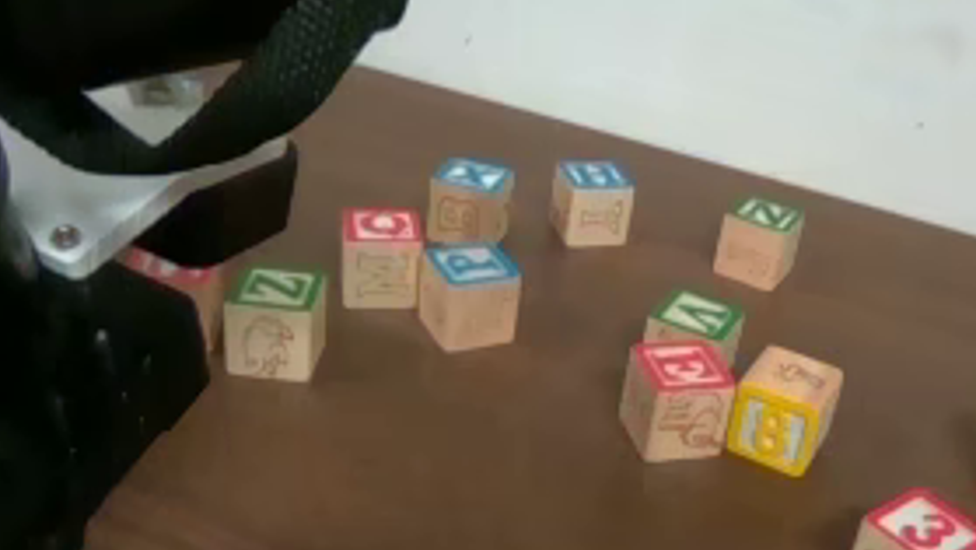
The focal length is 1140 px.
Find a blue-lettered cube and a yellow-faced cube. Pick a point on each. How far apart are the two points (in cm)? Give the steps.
Blue-lettered cube: pixel (470, 285), depth ≈ 43.5 cm
Yellow-faced cube: pixel (792, 390), depth ≈ 40.0 cm
Offset in the image plane ≈ 12.3 cm
Depth offset = 43.5 − 40.0 = 3.5 cm
Straight-line distance = √(offset in the image plane² + depth offset²) = √(12.3² + 3.5²) = 12.8 cm
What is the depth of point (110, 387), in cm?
21.5
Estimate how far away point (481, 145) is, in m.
0.620
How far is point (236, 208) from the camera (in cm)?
27.1
